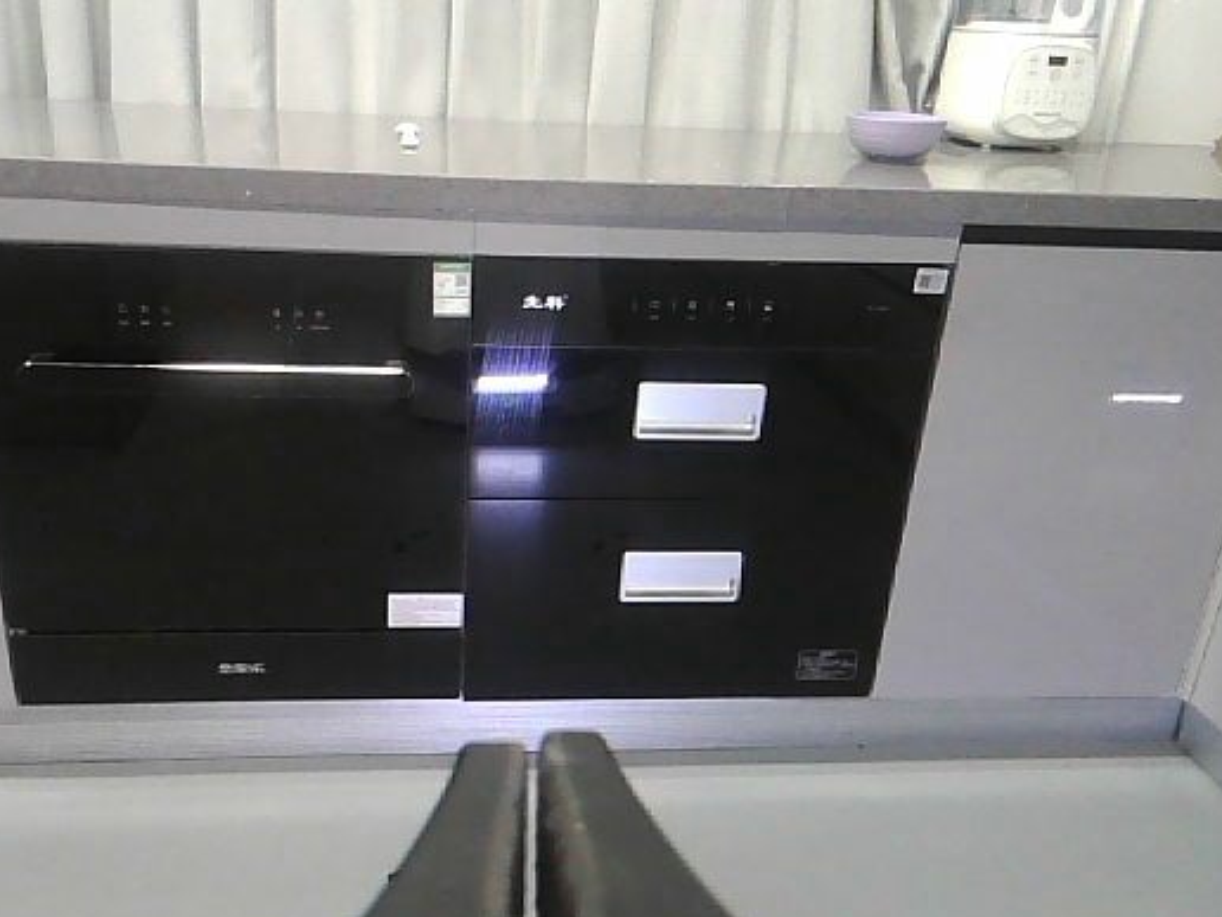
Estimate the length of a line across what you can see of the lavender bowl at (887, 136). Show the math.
True span ≈ 11.4 cm
Edge pixels: (851, 136), (941, 136)
Apparent span = 941 − 851 = 90 px
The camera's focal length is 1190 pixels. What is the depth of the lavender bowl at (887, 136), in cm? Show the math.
Depth = focal length × true span ÷ apparent span = 1190 × 11.4 ÷ 90 = 150.7 cm
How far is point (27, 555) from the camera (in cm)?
149.1
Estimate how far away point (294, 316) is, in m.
1.40
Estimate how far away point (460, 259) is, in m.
1.39
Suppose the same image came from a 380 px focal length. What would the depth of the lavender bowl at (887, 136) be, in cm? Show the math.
Depth = focal length × true span ÷ apparent span = 380 × 11.4 ÷ 90 = 48.1 cm
